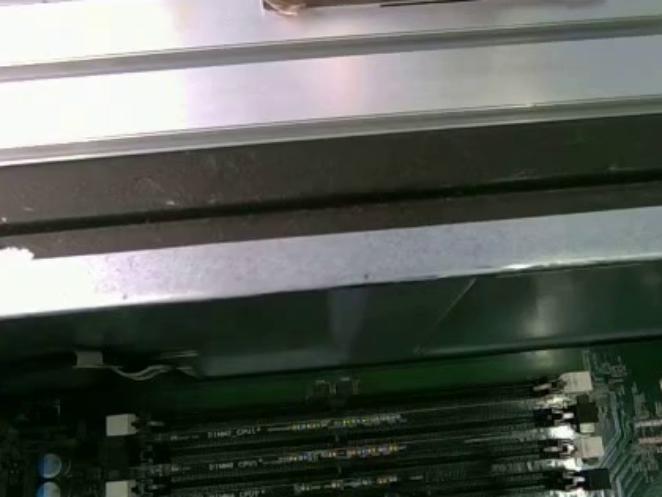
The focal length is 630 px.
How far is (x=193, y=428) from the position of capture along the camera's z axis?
212mm

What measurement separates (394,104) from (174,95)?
9.3cm

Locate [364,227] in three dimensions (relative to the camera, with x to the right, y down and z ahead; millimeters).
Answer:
(4, -2, 75)

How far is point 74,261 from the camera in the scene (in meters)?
0.074

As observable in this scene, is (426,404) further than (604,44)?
No

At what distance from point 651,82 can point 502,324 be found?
16.4 cm

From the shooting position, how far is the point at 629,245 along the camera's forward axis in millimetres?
75

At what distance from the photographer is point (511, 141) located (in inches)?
3.05

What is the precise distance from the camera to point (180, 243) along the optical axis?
0.245ft

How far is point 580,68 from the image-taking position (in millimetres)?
275

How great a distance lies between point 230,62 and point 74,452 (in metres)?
0.169

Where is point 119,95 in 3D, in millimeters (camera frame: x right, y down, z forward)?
(-89, -64, 267)

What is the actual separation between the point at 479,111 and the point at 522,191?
201mm

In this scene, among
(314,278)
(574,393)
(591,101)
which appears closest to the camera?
(314,278)

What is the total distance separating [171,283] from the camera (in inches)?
2.89

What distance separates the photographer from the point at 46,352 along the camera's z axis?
16.7cm

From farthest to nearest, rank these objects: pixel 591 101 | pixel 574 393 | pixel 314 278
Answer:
pixel 591 101 > pixel 574 393 > pixel 314 278

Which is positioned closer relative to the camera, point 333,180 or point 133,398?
point 333,180

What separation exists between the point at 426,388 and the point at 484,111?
12.3 centimetres

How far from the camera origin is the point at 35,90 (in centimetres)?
26.8

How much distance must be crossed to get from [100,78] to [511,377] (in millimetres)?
207

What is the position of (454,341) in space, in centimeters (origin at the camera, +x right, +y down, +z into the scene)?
(3.9, 3.0, 19.7)

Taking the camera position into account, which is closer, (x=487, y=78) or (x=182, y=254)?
(x=182, y=254)
